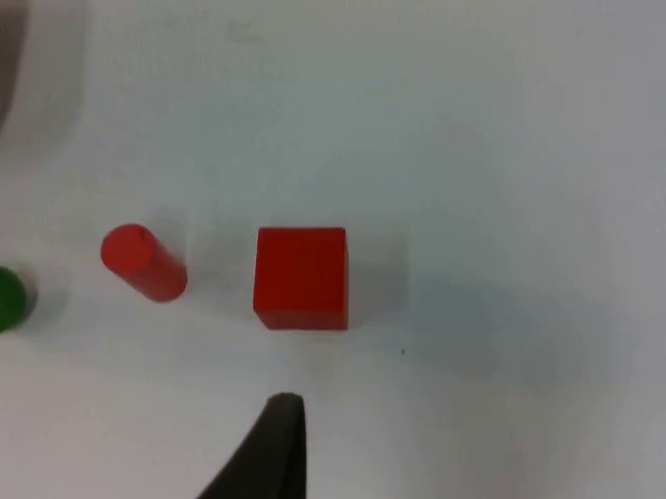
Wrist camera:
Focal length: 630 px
viewer distance to the red cube at (x=300, y=279) (m): 0.326
farther object (the cylinder at (x=142, y=263) | point (x=194, y=269)): point (x=194, y=269)
viewer distance to point (x=350, y=133) (m): 0.414
depth of point (x=232, y=365) (m): 0.366
Euclidean distance the red cube at (x=300, y=279) to the cylinder at (x=142, y=263) (m): 0.082
point (x=176, y=291) z distance from camera (m): 0.376
